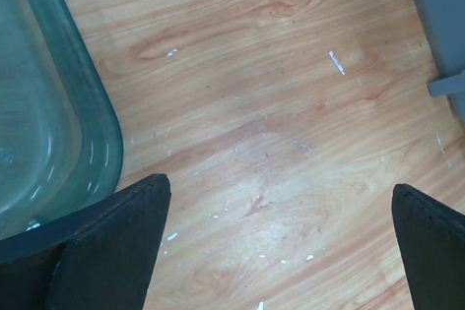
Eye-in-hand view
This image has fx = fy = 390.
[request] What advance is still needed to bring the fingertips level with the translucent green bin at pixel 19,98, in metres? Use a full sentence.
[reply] The remaining forward travel before the fingers are even with the translucent green bin at pixel 19,98 is 0.117 metres.
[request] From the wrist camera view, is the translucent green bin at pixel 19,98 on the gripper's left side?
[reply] Yes
